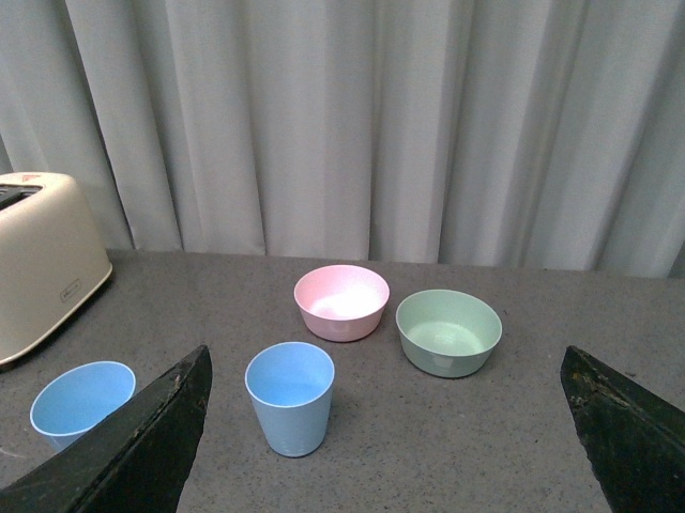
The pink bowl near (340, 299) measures 112mm across.
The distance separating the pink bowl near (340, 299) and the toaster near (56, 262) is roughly 359mm.
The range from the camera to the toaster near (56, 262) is 519mm.
